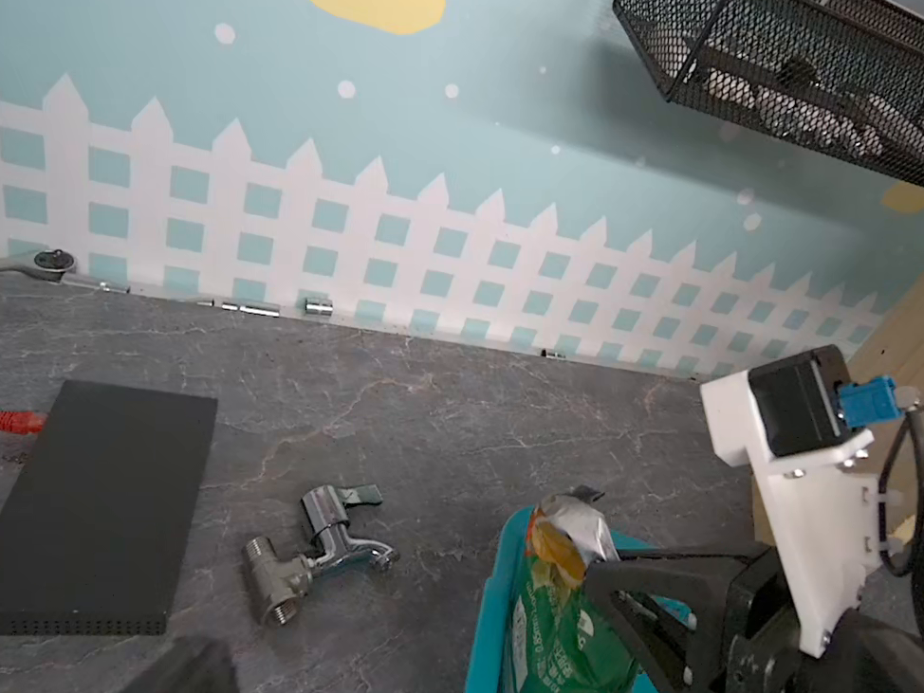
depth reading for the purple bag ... purple bag not visible
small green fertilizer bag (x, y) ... (x=555, y=690)
